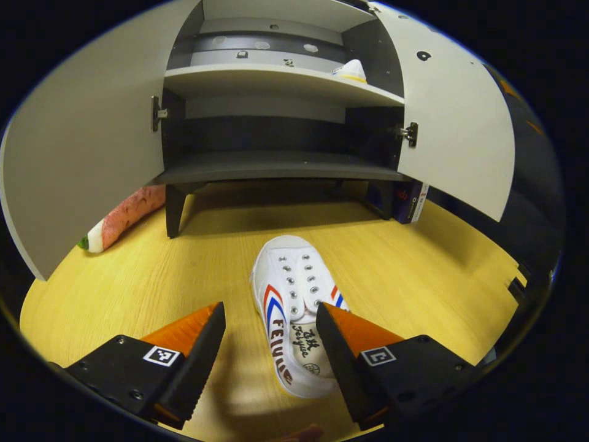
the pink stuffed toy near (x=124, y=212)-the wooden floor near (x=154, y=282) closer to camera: the wooden floor
